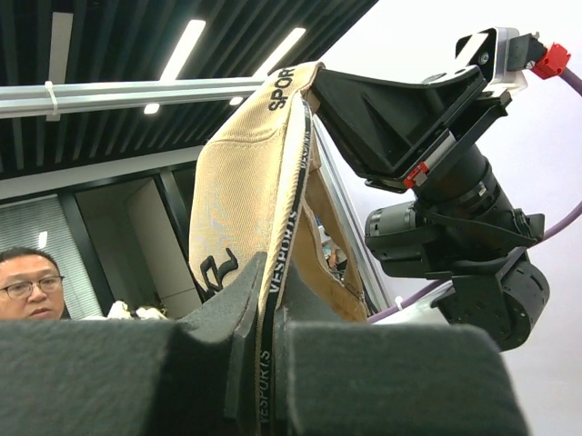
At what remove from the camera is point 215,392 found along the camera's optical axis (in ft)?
0.180

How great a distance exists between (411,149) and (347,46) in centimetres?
56.1

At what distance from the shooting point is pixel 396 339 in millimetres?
33

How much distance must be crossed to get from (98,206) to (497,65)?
155.10 inches

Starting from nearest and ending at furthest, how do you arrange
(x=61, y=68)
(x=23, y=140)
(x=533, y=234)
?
(x=533, y=234), (x=61, y=68), (x=23, y=140)

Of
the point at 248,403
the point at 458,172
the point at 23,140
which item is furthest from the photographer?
the point at 23,140

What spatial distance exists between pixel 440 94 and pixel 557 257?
0.447m

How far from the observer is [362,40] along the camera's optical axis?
0.676 meters

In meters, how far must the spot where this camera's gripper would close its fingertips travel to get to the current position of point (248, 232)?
0.019

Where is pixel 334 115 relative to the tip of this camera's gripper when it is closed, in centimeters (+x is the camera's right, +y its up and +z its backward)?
(3.6, 8.3, -7.5)

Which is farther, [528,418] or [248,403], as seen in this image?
[528,418]

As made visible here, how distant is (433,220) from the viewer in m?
0.279

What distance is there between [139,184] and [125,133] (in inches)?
33.66

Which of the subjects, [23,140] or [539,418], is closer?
[539,418]

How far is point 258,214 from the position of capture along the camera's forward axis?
0.156 m

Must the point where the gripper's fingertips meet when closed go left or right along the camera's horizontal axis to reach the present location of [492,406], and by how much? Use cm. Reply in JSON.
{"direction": "right", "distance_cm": 2.4}

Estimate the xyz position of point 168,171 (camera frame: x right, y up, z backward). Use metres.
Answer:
(-1.304, 0.485, -3.854)

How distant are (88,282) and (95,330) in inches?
144.24

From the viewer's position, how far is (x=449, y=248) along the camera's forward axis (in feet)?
0.993

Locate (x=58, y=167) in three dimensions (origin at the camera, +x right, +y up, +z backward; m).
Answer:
(-2.114, 0.443, -3.225)

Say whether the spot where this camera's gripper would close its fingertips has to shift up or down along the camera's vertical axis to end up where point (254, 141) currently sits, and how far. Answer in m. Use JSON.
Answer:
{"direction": "up", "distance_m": 0.055}

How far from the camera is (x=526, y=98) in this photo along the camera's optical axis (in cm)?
51.0

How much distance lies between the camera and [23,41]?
186.0 cm

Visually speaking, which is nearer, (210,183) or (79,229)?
(210,183)

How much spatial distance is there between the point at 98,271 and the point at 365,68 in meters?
3.284

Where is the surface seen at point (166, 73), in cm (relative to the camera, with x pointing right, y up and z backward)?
(-86.5, 101.7, -250.6)

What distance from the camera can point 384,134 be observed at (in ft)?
0.759
